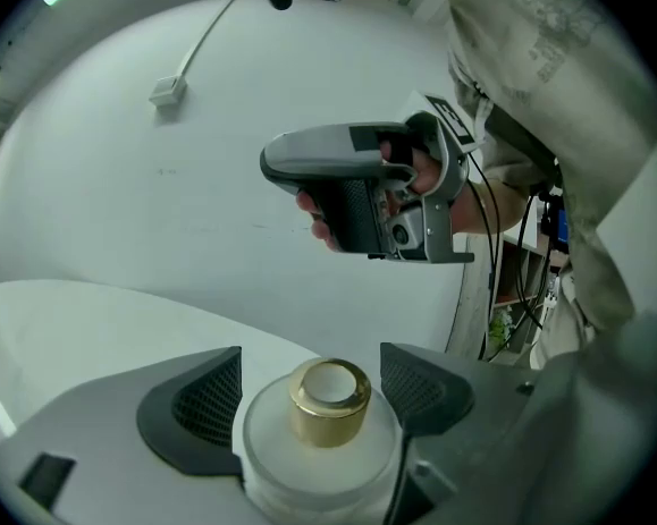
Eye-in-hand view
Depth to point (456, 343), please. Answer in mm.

around 586 millimeters

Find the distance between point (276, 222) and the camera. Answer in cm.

around 38.0 centimeters

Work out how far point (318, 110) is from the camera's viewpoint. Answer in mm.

around 368 millimeters

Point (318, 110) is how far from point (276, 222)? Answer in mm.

around 326 millimeters

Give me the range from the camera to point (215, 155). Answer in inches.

around 12.8 inches

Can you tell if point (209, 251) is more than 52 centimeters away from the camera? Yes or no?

no

